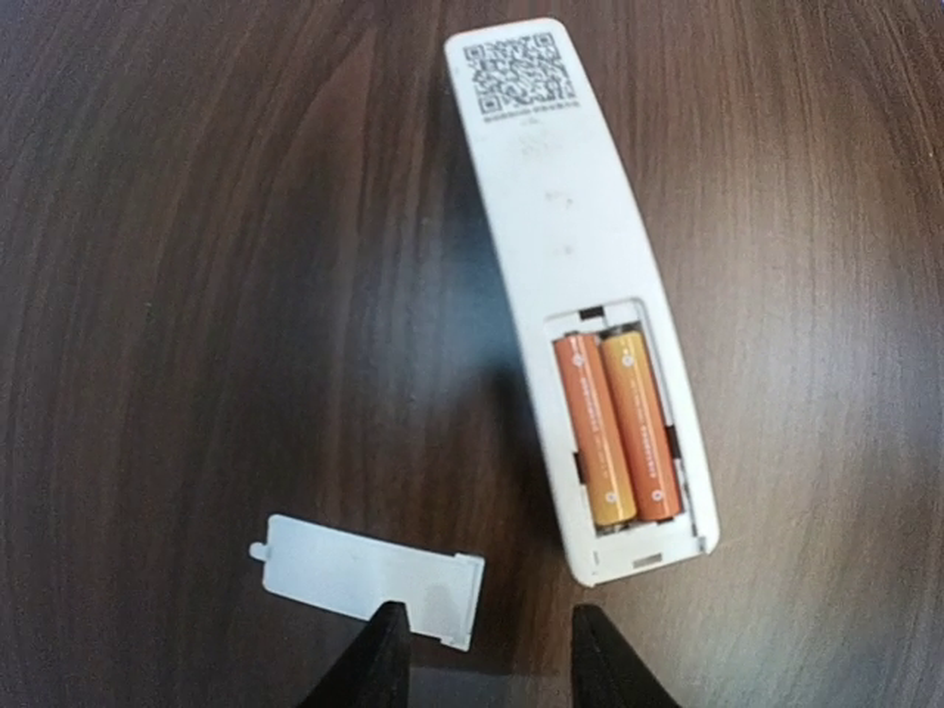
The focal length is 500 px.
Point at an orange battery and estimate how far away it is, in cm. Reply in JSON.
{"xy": [578, 354], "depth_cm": 10.7}
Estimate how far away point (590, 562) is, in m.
0.102
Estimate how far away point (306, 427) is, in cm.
13.1
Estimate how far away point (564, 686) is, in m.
0.117
